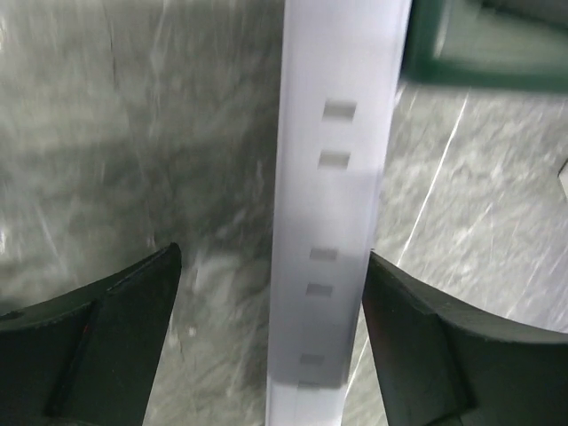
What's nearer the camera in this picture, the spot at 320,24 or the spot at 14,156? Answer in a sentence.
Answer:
Of the spot at 320,24 and the spot at 14,156, the shallower in depth is the spot at 320,24.
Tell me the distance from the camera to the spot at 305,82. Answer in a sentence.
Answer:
Measured from the camera, the spot at 305,82 is 8.7 centimeters away.
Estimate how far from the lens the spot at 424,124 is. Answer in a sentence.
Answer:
Relative to the camera, the spot at 424,124 sits at a depth of 20.7 centimeters.
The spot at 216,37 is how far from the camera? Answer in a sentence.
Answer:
Along the camera's viewing axis, the spot at 216,37 is 13.4 centimeters out.
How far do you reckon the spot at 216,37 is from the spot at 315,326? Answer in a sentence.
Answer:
The spot at 315,326 lies at a distance from the spot at 216,37 of about 11.4 centimeters.
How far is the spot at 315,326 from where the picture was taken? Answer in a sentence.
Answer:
Looking through the camera, the spot at 315,326 is about 11.7 centimeters away.
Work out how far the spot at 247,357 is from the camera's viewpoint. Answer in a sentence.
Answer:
Seen from the camera, the spot at 247,357 lies at a depth of 20.6 centimeters.
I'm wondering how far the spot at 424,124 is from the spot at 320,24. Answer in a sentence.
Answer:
A string stretched from the spot at 320,24 to the spot at 424,124 would measure 14.7 centimeters.
